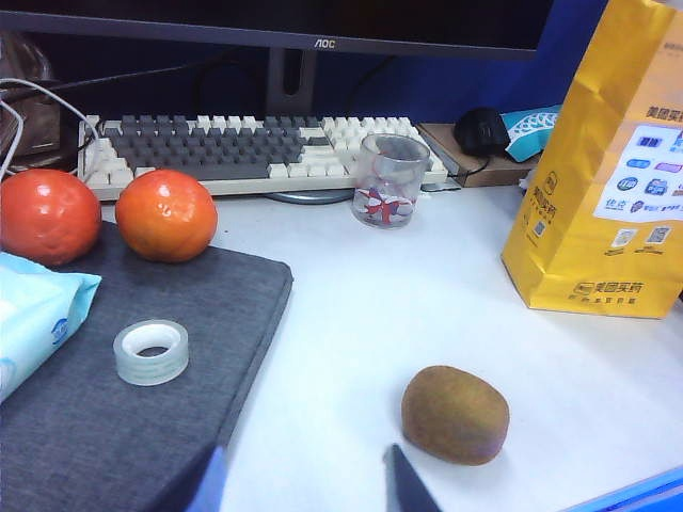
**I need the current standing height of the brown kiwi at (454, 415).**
5.3 cm

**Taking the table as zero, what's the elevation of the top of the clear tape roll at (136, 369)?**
4.3 cm

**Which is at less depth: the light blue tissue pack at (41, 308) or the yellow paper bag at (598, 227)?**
The light blue tissue pack

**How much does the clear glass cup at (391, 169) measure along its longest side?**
11.8 cm

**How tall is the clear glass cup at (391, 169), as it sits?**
8.7 cm

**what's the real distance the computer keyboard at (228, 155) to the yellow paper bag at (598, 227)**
39.5 cm

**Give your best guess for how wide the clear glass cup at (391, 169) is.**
7.3 cm

